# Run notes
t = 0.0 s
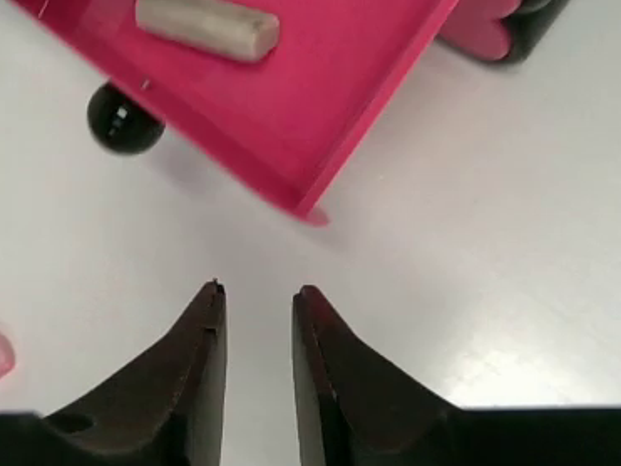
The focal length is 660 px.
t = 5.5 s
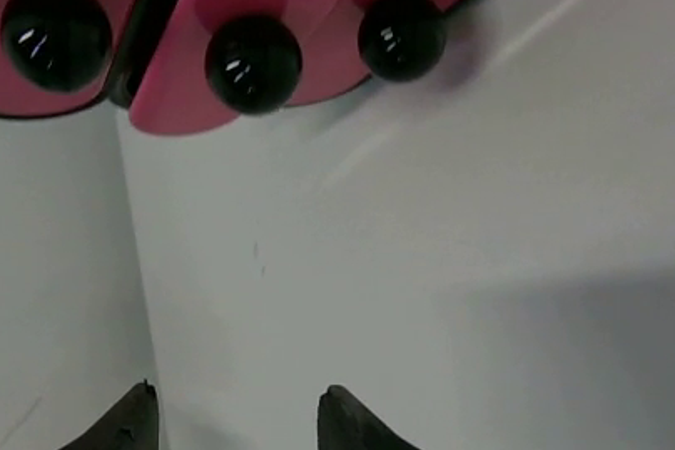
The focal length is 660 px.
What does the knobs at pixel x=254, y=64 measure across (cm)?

2.9 cm

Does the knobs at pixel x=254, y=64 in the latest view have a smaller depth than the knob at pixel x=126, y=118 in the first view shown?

Yes

